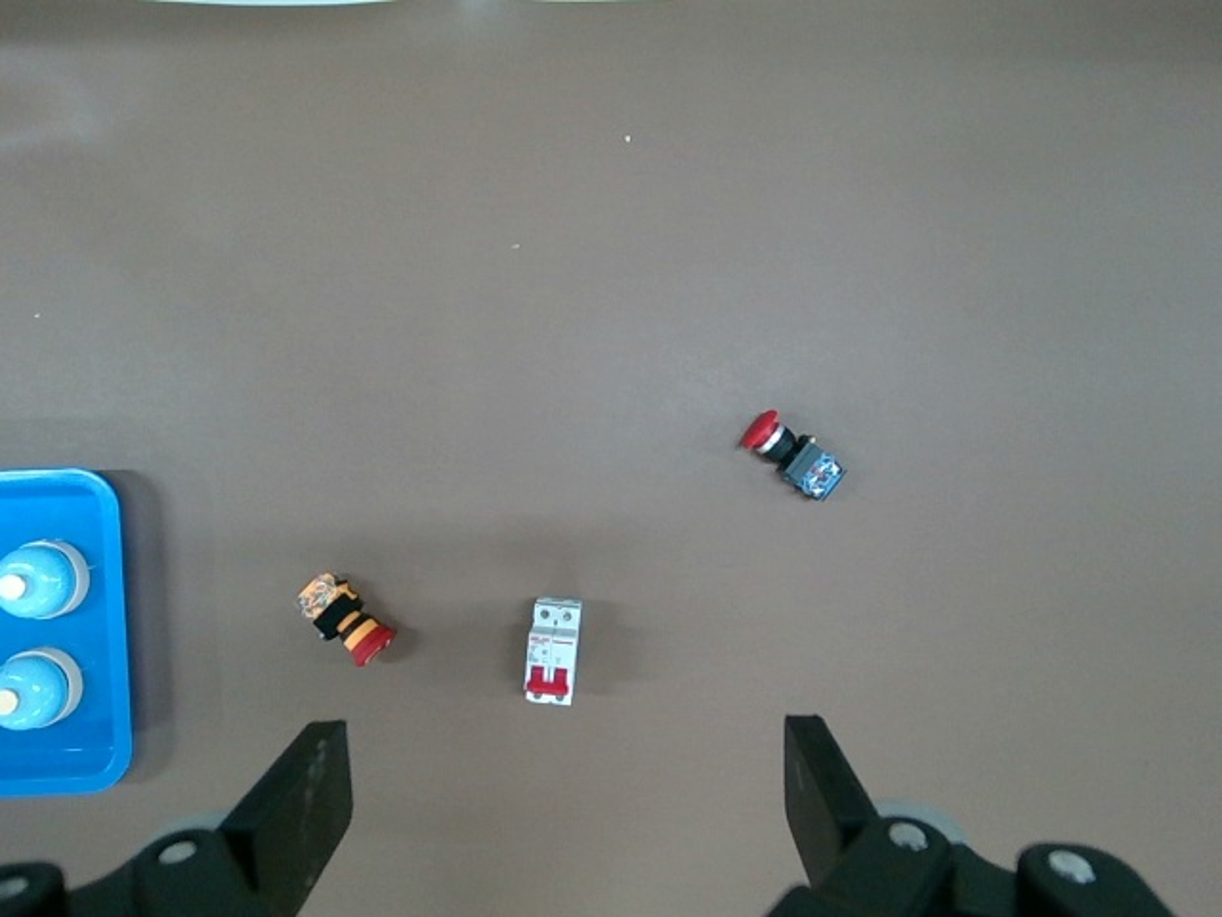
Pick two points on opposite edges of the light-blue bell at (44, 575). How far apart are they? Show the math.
Real size ~ 6.1 cm
Edge pixels: (44, 541), (44, 618)
Size in pixels = 618 - 541 = 77 px
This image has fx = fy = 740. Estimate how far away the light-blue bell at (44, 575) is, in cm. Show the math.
Depth = focal length * real size / size in pixels = 740 * 6.1 / 77 = 58.6 cm
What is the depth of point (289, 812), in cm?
12.1
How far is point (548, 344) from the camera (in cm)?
61.1
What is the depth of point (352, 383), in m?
0.613
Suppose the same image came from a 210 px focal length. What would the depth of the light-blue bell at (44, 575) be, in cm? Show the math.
Depth = focal length * real size / size in pixels = 210 * 6.1 / 77 = 16.6 cm
